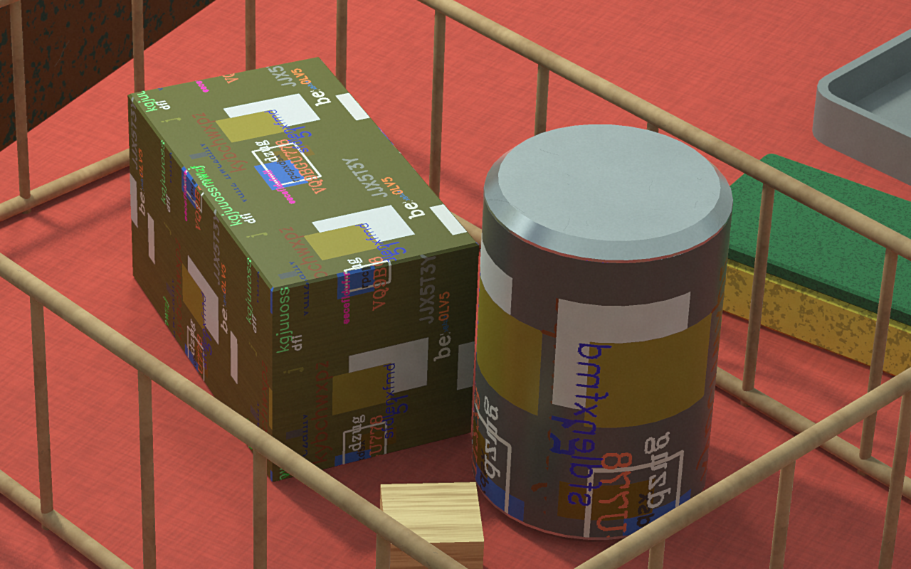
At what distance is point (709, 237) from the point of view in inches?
35.45

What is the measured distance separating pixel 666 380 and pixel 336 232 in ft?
0.379

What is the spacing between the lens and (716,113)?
1171 mm

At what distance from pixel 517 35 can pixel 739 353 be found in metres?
0.130

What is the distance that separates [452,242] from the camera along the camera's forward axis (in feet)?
3.132

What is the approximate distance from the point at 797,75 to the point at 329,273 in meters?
0.320

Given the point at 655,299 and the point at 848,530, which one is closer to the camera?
the point at 655,299

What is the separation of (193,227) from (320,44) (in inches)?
9.13

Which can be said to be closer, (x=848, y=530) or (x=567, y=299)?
(x=567, y=299)

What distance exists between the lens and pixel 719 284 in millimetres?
919

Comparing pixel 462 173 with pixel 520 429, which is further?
pixel 462 173

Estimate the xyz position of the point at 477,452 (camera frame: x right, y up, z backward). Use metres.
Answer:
(0.007, -0.052, -0.960)

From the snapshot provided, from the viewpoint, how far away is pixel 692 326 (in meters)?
0.914

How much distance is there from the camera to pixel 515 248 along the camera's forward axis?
901mm

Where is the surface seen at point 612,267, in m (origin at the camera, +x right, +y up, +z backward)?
(0.045, 0.005, -0.890)

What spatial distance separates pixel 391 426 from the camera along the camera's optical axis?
97.8 centimetres

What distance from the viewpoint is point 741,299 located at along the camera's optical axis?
1.049 metres
